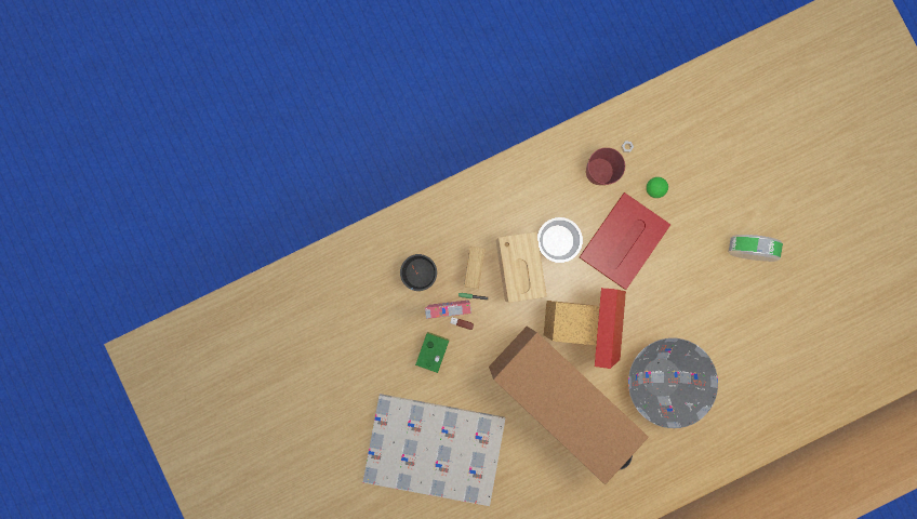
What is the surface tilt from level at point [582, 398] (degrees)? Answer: 0 deg
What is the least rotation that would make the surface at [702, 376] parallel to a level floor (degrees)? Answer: 53 deg
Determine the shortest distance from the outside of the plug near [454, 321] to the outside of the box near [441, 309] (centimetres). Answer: 1.0 cm
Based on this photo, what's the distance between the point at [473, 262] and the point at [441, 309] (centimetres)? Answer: 13.5 cm
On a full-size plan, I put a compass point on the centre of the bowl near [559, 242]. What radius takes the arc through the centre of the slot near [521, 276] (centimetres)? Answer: 10.2 cm
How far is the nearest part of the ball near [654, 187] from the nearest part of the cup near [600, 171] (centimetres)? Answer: 5.9 cm
